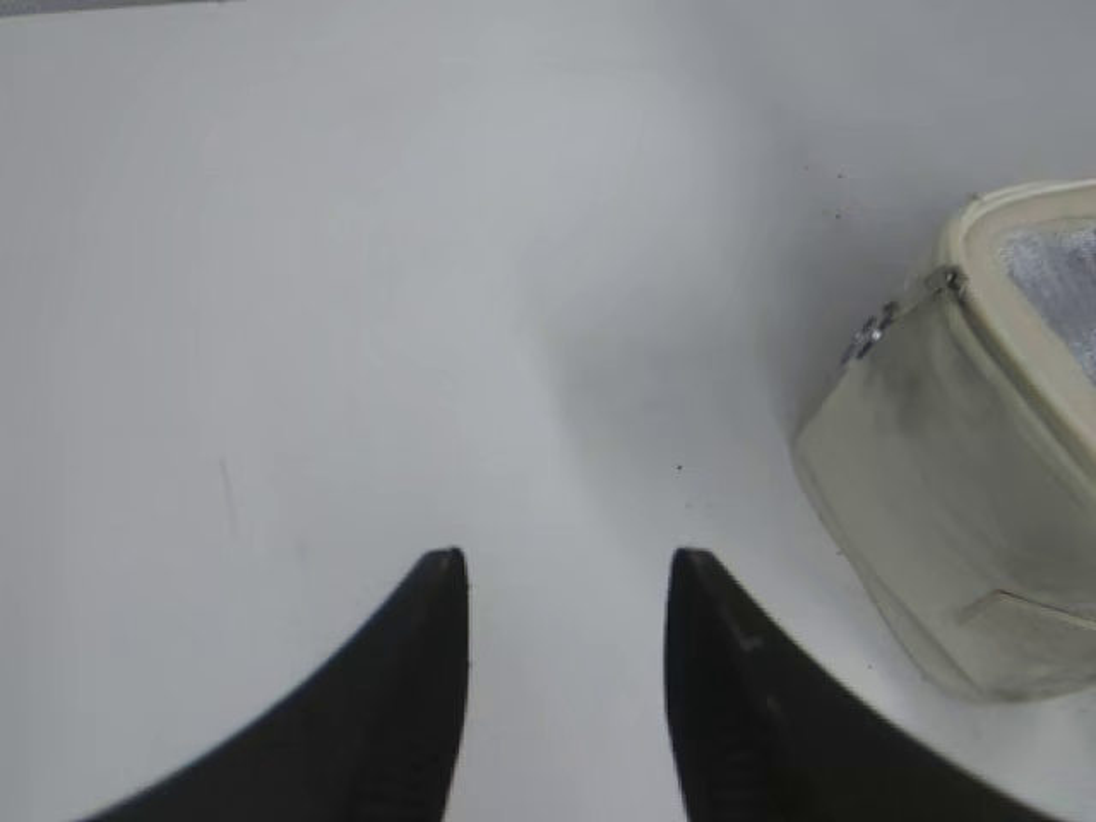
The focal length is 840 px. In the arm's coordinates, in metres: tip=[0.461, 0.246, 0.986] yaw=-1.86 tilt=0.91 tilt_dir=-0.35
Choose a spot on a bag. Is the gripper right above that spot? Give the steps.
Bag: pixel (959, 463)
Going straight down, the gripper lands at: (508, 787)
Error right in the image ≈ 0.135 m
Error up in the image ≈ 0.086 m
Image right, in the arm's axes = (cos(yaw), sin(yaw)) = (cos(-1.86), sin(-1.86)) = (-0.285, -0.958)
Image up, in the arm's axes = (-sin(yaw), cos(yaw)) = (0.958, -0.285)
Move = error right · image right + error up · image up = 0.135 · (-0.285, -0.958) + 0.086 · (0.958, -0.285) = (0.044, -0.154) m
Goal = tip + move = (0.461, 0.246) + (0.044, -0.154) = (0.505, 0.092) m
Distance to move = √(0.044² + (-0.154)²) = 0.160 m
Lined up (within 0.02 m)? 0.160 ≥ 0.02, so no
